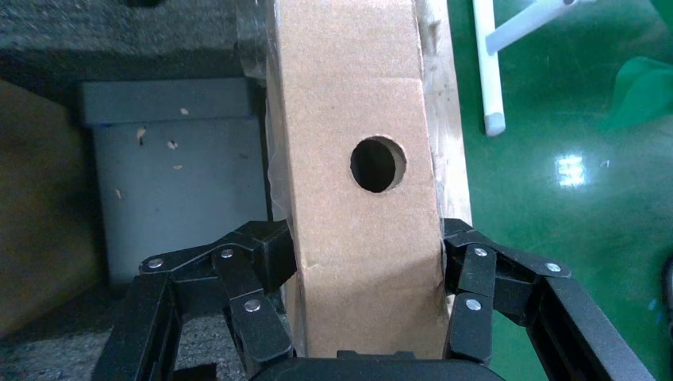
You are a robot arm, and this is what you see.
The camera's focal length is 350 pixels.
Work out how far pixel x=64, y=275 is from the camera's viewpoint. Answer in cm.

Close to 33.1 cm.

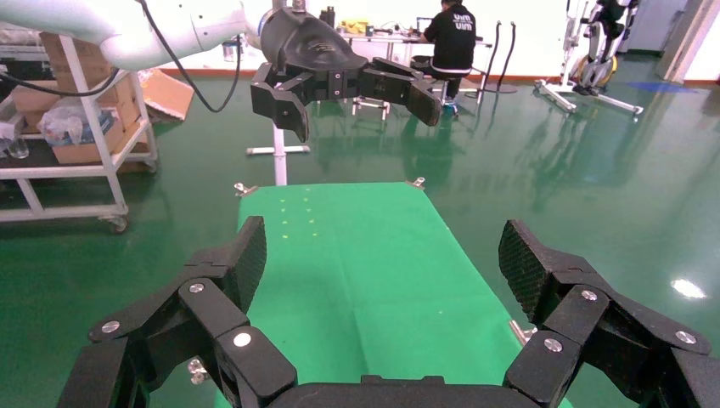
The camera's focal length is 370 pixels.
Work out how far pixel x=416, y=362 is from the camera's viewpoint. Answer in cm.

Close to 68.1 cm.

